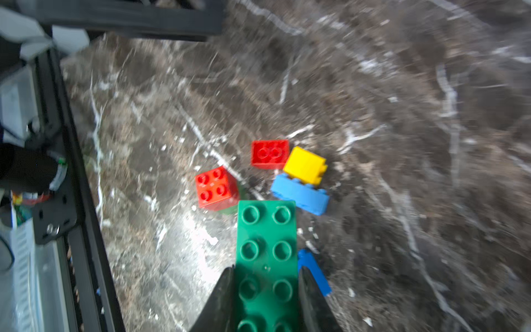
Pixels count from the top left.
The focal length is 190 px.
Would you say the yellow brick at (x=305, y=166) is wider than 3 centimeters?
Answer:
yes
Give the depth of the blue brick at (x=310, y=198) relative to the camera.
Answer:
That's 20.9 centimeters.
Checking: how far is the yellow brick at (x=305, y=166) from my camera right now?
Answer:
I'd estimate 22.1 centimeters.
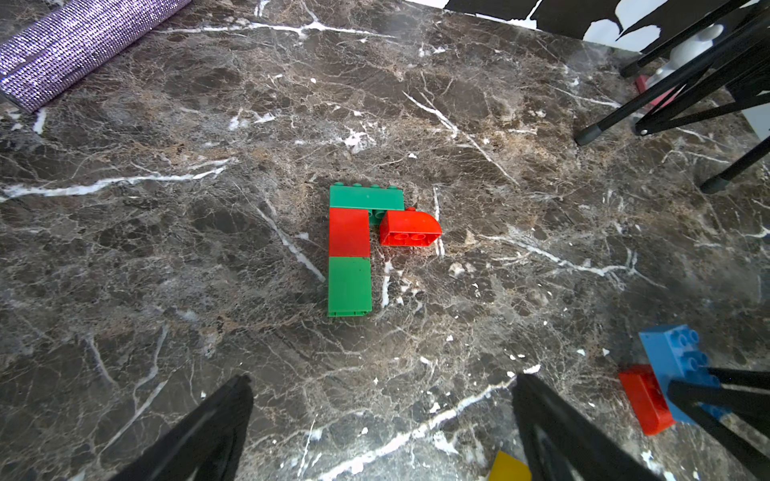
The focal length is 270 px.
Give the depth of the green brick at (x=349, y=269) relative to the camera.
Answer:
That's 20.2 centimeters.
